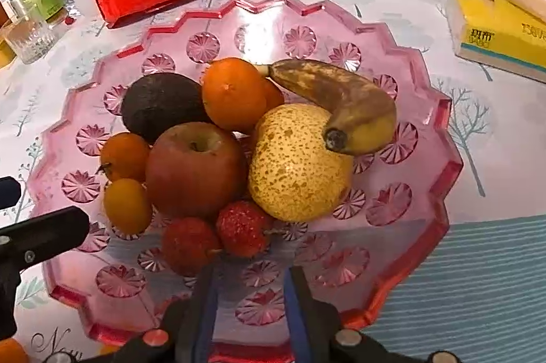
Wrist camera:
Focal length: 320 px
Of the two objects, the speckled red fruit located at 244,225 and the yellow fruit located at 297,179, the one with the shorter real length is the speckled red fruit.
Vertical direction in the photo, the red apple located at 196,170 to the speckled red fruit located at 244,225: down.
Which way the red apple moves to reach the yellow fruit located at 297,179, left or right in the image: right.
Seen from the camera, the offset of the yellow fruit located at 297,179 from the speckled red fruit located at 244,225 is 3 centimetres to the right, 2 centimetres up and 2 centimetres back.
